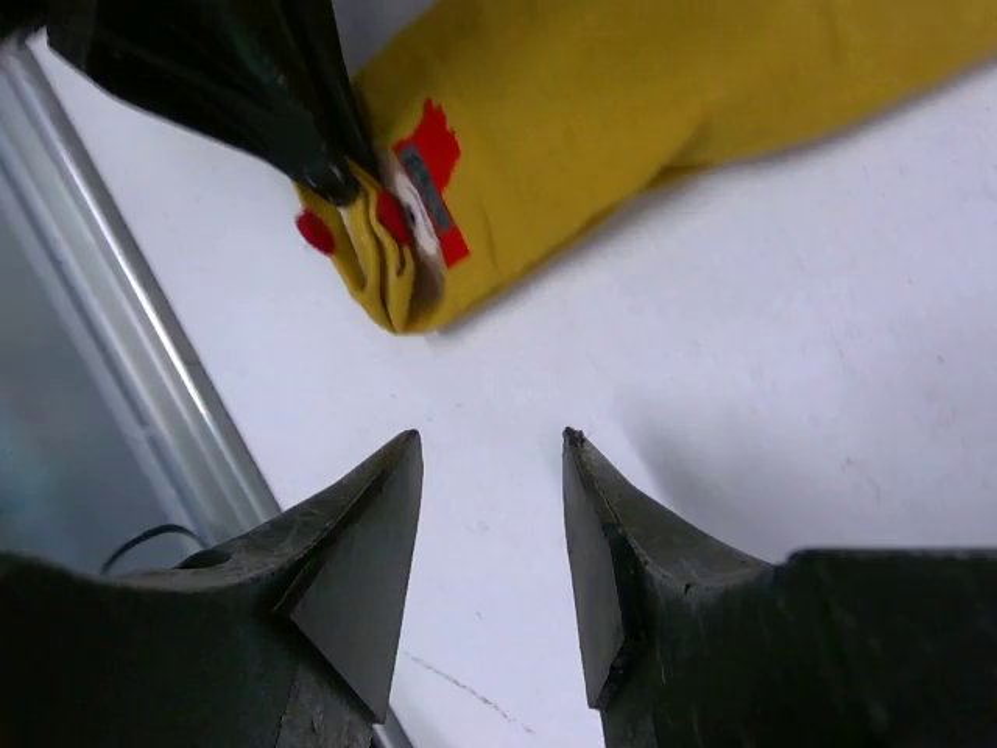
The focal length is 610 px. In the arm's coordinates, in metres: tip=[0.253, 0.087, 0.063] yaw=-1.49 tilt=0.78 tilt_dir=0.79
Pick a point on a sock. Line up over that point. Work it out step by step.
Sock: pixel (622, 125)
Spot straight below the gripper: (594, 382)
Error right in the image ≈ 0.010 m
Error up in the image ≈ 0.075 m
Image right, in the arm's axes = (cos(yaw), sin(yaw)) = (cos(-1.49), sin(-1.49)) = (0.081, -0.997)
Image up, in the arm's axes = (-sin(yaw), cos(yaw)) = (0.997, 0.081)
Move = error right × image right + error up × image up = 0.010 × (0.081, -0.997) + 0.075 × (0.997, 0.081) = (0.076, -0.004) m
Goal = tip + move = (0.253, 0.087) + (0.076, -0.004) = (0.329, 0.083) m
Distance to move = √(0.076² + (-0.004)²) = 0.076 m
Already lined up (within 0.02 m)? 0.076 ≥ 0.02, so no
